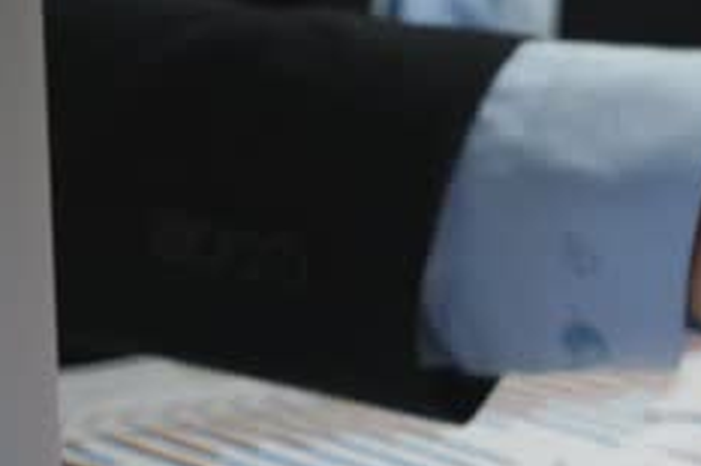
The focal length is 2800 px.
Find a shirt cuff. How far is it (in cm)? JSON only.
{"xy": [582, 208], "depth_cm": 69.2}
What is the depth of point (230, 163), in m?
0.68
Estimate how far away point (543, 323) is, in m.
0.69
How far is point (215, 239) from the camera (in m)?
0.68
